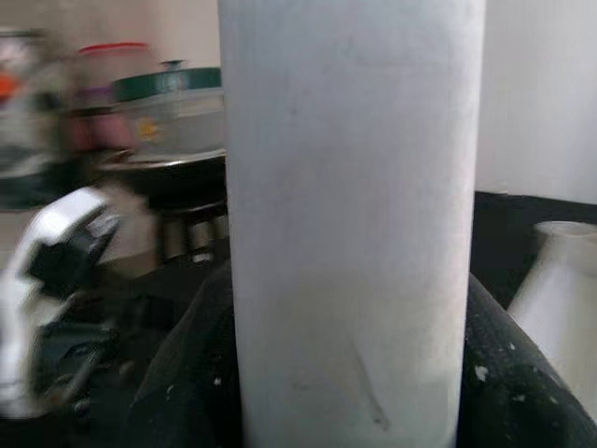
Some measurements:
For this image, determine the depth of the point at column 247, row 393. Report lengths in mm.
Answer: The z-distance from the camera to the point at column 247, row 393 is 61 mm.
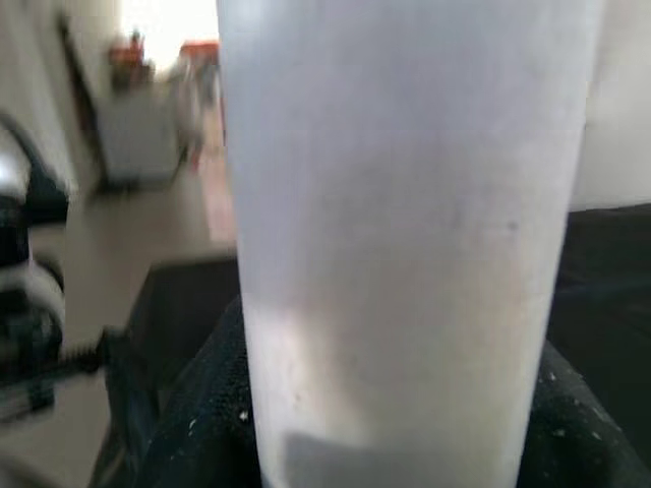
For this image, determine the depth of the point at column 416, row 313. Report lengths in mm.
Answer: The z-distance from the camera to the point at column 416, row 313 is 56 mm.
